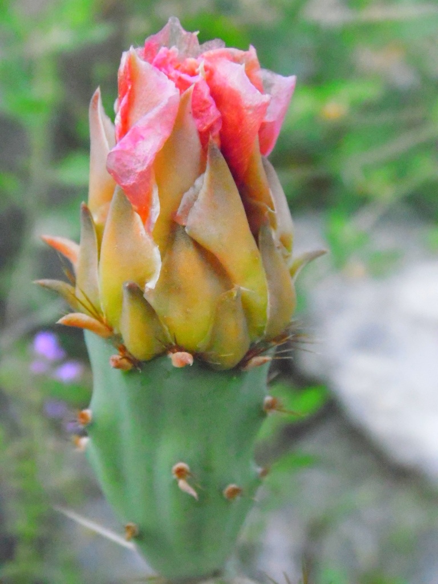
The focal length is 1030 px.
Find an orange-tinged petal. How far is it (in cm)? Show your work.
Location: (229, 237)
Endpoints: (210, 144), (261, 333)
Size in the image = sqrt((261 - 210)^2 + (333 - 144)^2) = 196 px
True size ≈ 2.6 cm
Depth = focal length * true size / size in the image = 1030 * 2.6 / 196 = 13.7 cm
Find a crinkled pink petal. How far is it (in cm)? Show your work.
Location: (142, 154)
Endpoints: (130, 202), (174, 87)
Size in the image = sqrt((174 - 130)^2 + (202 - 87)^2) = 123 px
True size ≈ 1.6 cm
Depth = focal length * true size / size in the image = 1030 * 1.6 / 123 = 13.4 cm
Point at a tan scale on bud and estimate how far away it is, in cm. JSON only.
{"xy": [182, 478], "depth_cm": 14.6}
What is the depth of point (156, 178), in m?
0.134
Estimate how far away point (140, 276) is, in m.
0.136
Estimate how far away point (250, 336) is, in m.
0.142
